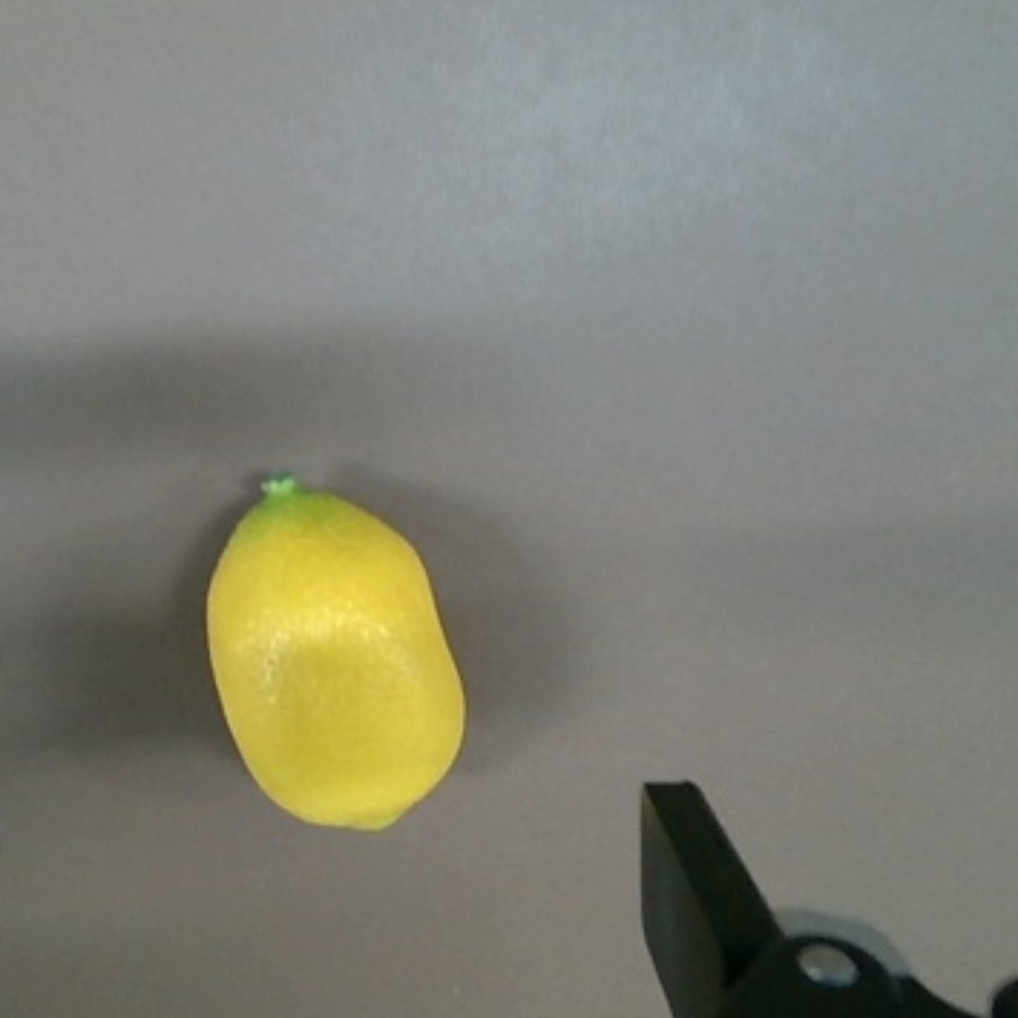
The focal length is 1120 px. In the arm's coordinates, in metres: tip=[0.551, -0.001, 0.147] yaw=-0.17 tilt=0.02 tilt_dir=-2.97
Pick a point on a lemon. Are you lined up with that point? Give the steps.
Lemon: pixel (340, 694)
Going straight down, the gripper lands at: (349, 594)
Offset right in the picture ≈ -0.001 m
Offset up in the picture ≈ -0.023 m
Picture right, in the arm's axes = (cos(yaw), sin(yaw)) = (cos(-0.17), sin(-0.17)) = (0.986, -0.169)
Picture up, in the arm's axes = (-sin(yaw), cos(yaw)) = (0.169, 0.986)
Move = offset right × picture right + offset up × picture up = -0.001 × (0.986, -0.169) + (-0.023) × (0.169, 0.986) = (-0.005, -0.023) m
Goal = tip + move = (0.551, -0.001) + (-0.005, -0.023) = (0.546, -0.024) m
Distance to move = √((-0.005)² + (-0.023)²) = 0.024 m
Lined up (within 0.02 m)? 0.024 ≥ 0.02, so no
